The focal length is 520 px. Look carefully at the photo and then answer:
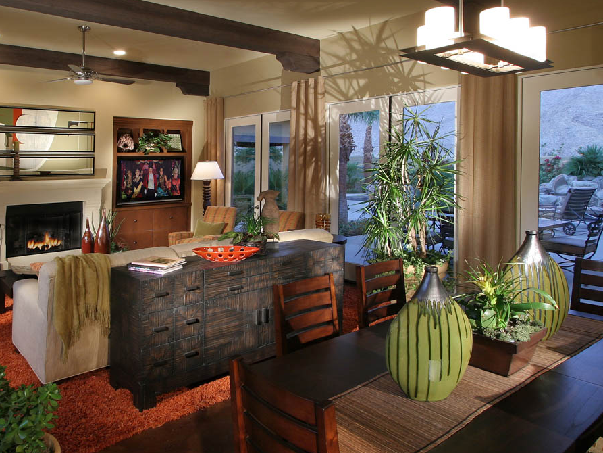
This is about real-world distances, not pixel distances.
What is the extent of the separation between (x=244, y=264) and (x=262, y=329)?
483 mm

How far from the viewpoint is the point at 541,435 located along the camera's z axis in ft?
4.20

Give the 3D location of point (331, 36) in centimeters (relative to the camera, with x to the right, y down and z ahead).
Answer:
(33, -215, 592)

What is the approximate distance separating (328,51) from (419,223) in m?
2.56

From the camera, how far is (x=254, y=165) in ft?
24.3

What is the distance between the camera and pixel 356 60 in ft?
18.6

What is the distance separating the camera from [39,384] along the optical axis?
3209mm

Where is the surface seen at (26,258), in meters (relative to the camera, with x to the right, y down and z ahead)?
(-3.57, 0.42, 6.70)

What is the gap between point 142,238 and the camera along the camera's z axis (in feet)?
25.8

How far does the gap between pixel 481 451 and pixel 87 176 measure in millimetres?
7050

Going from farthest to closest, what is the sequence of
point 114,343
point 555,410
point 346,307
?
point 346,307, point 114,343, point 555,410

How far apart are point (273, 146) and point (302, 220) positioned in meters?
1.39

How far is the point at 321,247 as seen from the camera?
3.74 meters

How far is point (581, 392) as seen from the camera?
153cm

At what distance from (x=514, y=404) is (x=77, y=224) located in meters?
6.95

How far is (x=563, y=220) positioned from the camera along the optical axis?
4.13m

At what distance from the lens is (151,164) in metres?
7.92

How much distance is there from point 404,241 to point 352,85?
1.98 metres

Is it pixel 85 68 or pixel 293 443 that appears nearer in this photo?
pixel 293 443

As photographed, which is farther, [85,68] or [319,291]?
[85,68]

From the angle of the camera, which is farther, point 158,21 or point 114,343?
point 158,21

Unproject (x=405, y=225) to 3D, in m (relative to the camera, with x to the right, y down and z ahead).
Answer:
(0.92, -0.01, 4.64)

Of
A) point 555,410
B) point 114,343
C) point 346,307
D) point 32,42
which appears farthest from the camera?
point 32,42
